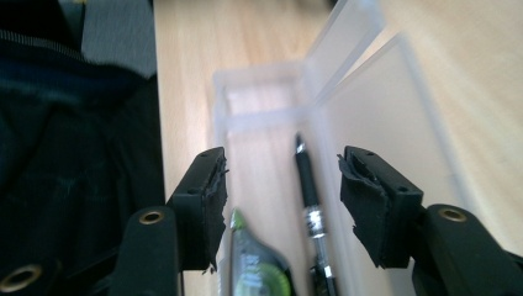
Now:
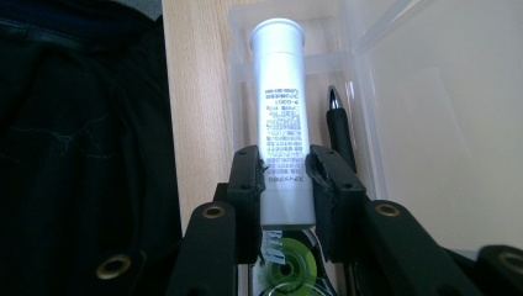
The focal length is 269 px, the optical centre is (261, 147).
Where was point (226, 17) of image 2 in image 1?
[210, 79]
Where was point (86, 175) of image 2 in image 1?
[84, 215]
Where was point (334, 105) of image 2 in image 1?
[300, 149]
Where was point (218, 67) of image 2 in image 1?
[204, 119]
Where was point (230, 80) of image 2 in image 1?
[213, 130]
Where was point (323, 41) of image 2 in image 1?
[290, 97]
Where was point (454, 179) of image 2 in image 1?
hidden
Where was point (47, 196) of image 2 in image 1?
[49, 235]
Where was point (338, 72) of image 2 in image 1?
[303, 123]
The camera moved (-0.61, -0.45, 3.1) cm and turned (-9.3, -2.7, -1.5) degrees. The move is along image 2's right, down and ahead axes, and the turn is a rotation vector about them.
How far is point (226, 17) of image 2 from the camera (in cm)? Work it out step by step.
Same point in image 1: (210, 79)
Lens distortion: small
Without the rotation = (210, 79) rotated by (9.3, 2.7, 1.5) degrees = (223, 30)
Shift in y = 30 - 17 = 13 px
Pixels from centre = 30 - 147 = -117 px
Depth = (focal length * move down - pixels from centre * move ahead) / shift = (269 * (-0.45) - (-117) * 3.1) / 13 = (-121.05 - (-362.7)) / 13 = 241.65 / 13 = 18.6 cm
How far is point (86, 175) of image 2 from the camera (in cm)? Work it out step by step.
Same point in image 1: (84, 215)
Lens distortion: small
Without the rotation = (84, 215) rotated by (9.3, 2.7, 1.5) degrees = (105, 165)
Shift in x = 105 - 86 = 19 px
Pixels from centre = 105 - 261 = -156 px
Depth = (focal length * move right - pixels from centre * move ahead) / shift = (269 * (-0.61) - (-156) * 3.1) / 19 = (-164.09 - (-483.6)) / 19 = 319.51 / 19 = 16.8 cm
